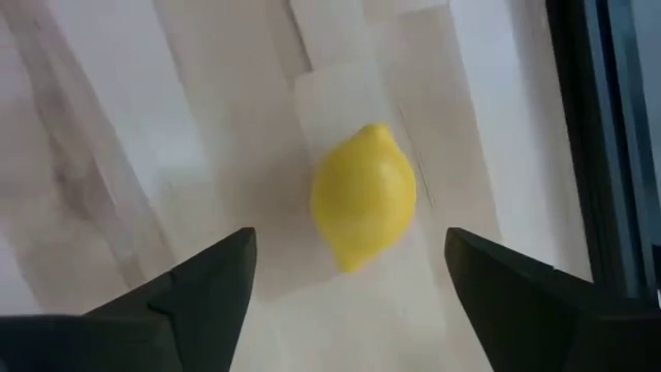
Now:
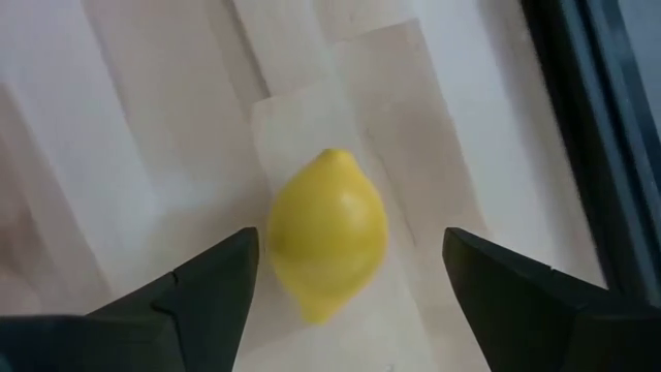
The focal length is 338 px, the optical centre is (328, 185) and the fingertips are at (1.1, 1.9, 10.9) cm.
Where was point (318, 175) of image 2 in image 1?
[360, 147]
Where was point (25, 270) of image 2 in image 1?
[92, 216]
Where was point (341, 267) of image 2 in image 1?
[374, 226]
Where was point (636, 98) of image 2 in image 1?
[634, 78]
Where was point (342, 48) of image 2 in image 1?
[380, 28]
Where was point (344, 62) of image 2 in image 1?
[381, 42]
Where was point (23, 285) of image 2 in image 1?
[91, 229]
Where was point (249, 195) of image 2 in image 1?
[291, 158]
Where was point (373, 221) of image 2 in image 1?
[406, 189]
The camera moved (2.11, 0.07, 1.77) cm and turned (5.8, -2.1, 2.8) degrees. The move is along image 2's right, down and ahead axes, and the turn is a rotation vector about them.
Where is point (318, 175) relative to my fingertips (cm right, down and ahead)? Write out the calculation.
In image 1: (360, 147)
Lens distortion: small
Corrected for the turn = (360, 147) rotated by (-5.8, 2.1, -2.8) degrees = (371, 179)
Parallax in x = 371 - 318 = 53 px
Pixels from centre = 371 - 328 = 43 px
Depth = (focal length · move right - pixels from centre · move ahead) / parallax = (338 · 2.11 - 43 · 1.77) / 53 = (713.18 - 76.11) / 53 = 637.07 / 53 = 12.0 cm
Right of the camera = (x - centre x) · depth / focal length = (318 - 328) · 12.0 / 338 = -0.4 cm
Down from the camera = (y - centre y) · depth / focal length = (175 - 185) · 12.0 / 338 = -0.4 cm
Offset = (right, down, depth) - fingertips = (-0.4, -0.4, 12.0) - (1.1, 1.9, 10.9) = (-1.5, -2.3, 1.1) cm
If I closed now, would that point be between the fingertips? no
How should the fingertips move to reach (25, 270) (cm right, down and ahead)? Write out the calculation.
In image 1: (92, 216)
Lens distortion: small
Corrected for the turn = (92, 216) rotated by (-5.8, 2.1, -2.8) degrees = (109, 261)
Parallax in x = 109 - 25 = 84 px
Pixels from centre = 109 - 328 = -219 px
Depth = (focal length · move right - pixels from centre · move ahead) / parallax = (338 · 2.11 - (-219) · 1.77) / 84 = (713.18 - (-387.63)) / 84 = 1100.81 / 84 = 13.1 cm
Right of the camera ≈ -11.9 cm
Down from the camera ≈ 3.3 cm
Offset = (right, down, depth) - fingertips = (-11.9, 3.3, 13.1) - (1.1, 1.9, 10.9) = (-13.0, 1.4, 2.2) cm
If I closed now, would that point be between the fingertips? no
